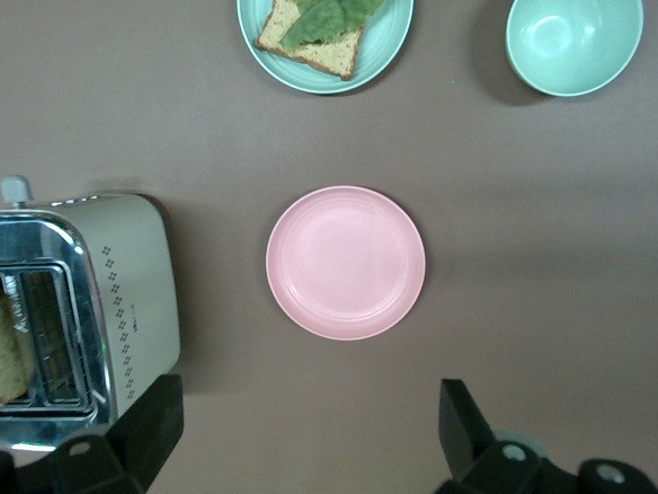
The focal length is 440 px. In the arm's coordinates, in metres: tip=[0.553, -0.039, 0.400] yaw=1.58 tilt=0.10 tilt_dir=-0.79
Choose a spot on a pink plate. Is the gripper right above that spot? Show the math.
Pink plate: pixel (344, 255)
Spot straight below the gripper: (354, 236)
Error right in the picture ≈ -0.013 m
Error up in the picture ≈ -0.025 m
Picture right, in the arm's axes = (cos(yaw), sin(yaw)) = (cos(1.58), sin(1.58)) = (-0.009, 1.000)
Picture up, in the arm's axes = (-sin(yaw), cos(yaw)) = (-1.000, -0.009)
Move = error right × picture right + error up × picture up = -0.013 × (-0.009, 1.000) + (-0.025) × (-1.000, -0.009) = (0.025, -0.013) m
Target = tip + move = (0.553, -0.039) + (0.025, -0.013) = (0.578, -0.052) m
Length of the move = √(0.025² + (-0.013)²) = 0.028 m
Lined up (within 0.02 m)? 0.028 ≥ 0.02, so no
